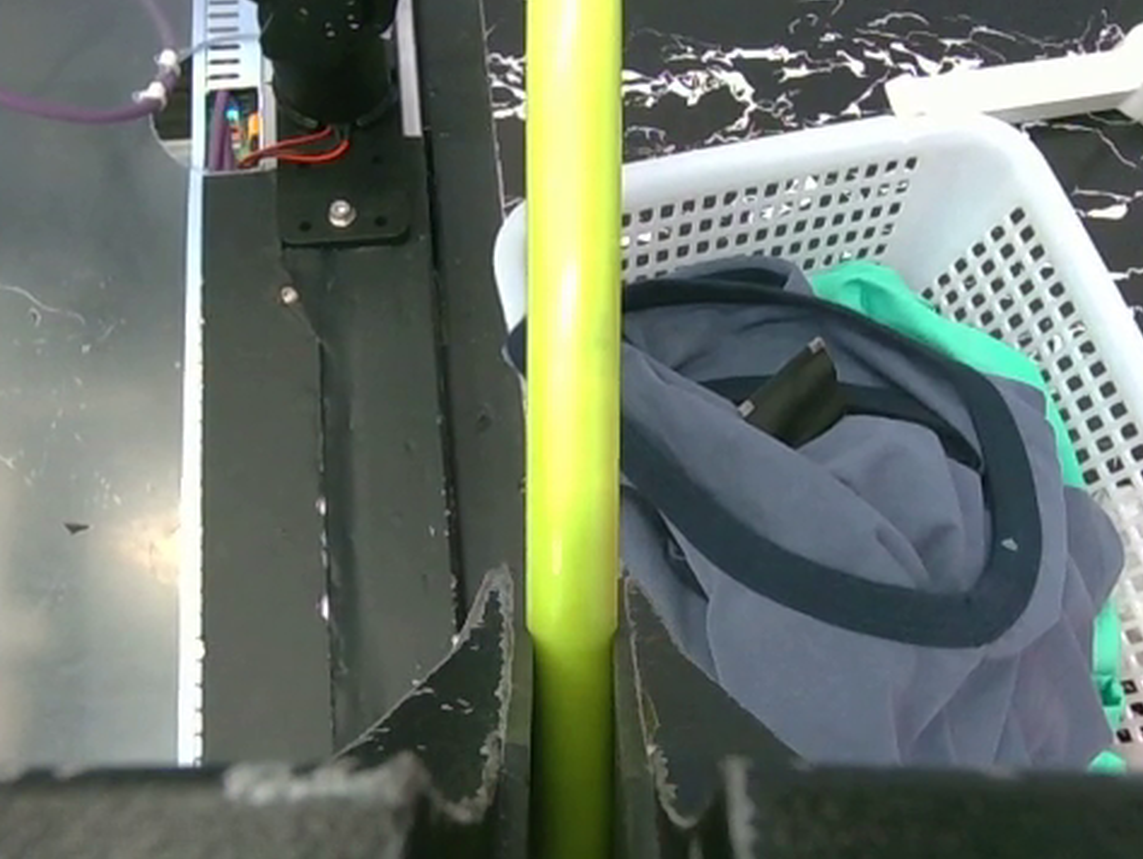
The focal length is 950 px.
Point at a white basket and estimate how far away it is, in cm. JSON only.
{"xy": [953, 203], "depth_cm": 46.6}
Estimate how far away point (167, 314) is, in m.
0.489
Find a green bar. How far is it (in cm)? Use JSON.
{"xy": [558, 49], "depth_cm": 10.7}
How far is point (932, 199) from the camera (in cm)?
46.6
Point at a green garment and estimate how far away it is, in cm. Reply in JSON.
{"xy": [866, 288], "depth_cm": 45.1}
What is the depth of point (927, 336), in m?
0.435
